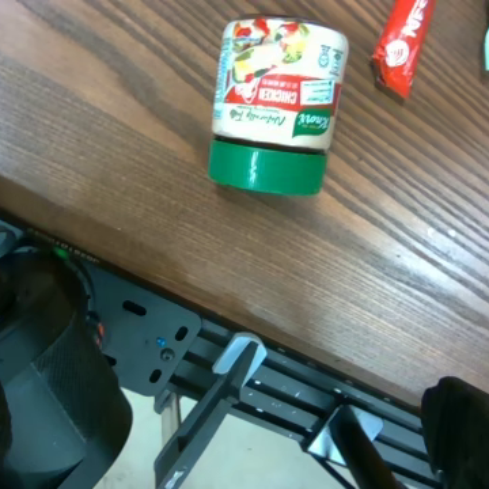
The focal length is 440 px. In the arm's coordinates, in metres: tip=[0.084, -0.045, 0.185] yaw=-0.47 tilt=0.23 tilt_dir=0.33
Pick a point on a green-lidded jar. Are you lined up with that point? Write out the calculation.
Green-lidded jar: pixel (283, 52)
Going straight down, the gripper lands at: (170, 208)
Offset right in the image: about 0.052 m
Offset up in the image: about 0.088 m
Image right, in the arm's axes = (cos(yaw), sin(yaw)) = (cos(-0.47), sin(-0.47)) = (0.892, -0.453)
Image up, in the arm's axes = (-sin(yaw), cos(yaw)) = (0.453, 0.892)
Move = offset right * image right + offset up * image up = 0.052 * (0.892, -0.453) + 0.088 * (0.453, 0.892) = (0.086, 0.055) m
Goal = tip + move = (0.084, -0.045) + (0.086, 0.055) = (0.170, 0.010) m
Length of the move = sqrt(0.086^2 + 0.055^2) = 0.102 m
Lined up (within 0.02 m)? 0.102 >= 0.02, so no
